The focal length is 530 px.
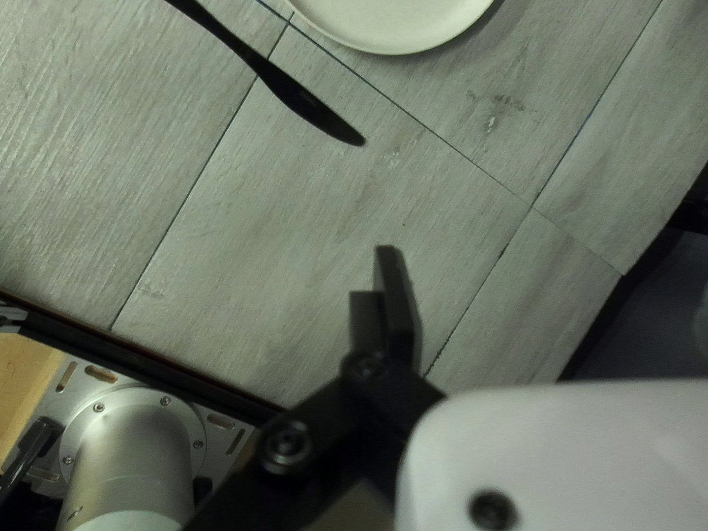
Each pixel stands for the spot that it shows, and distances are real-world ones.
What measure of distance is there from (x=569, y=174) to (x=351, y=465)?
1.751ft

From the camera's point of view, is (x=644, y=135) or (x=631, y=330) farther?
(x=631, y=330)

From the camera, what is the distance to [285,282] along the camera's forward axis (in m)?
0.499

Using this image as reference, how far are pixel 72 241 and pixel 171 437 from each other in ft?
0.596

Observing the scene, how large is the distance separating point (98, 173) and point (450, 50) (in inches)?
13.04

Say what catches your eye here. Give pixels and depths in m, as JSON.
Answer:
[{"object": "knife", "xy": [283, 80], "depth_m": 0.450}]

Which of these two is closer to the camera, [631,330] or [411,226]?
[411,226]

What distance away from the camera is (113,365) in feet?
1.479

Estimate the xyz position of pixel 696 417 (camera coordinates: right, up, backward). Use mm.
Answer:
(50, -22, -79)

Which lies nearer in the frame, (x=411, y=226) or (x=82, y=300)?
(x=82, y=300)

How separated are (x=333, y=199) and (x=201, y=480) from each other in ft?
0.999

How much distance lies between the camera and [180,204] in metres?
0.450

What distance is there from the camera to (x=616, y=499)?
68 mm

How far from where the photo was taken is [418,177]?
51.4 centimetres

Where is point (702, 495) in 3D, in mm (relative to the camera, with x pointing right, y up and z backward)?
(44, -29, -68)

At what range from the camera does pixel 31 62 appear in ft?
1.278

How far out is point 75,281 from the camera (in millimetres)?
439

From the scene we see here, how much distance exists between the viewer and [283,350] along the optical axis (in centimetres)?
51.6
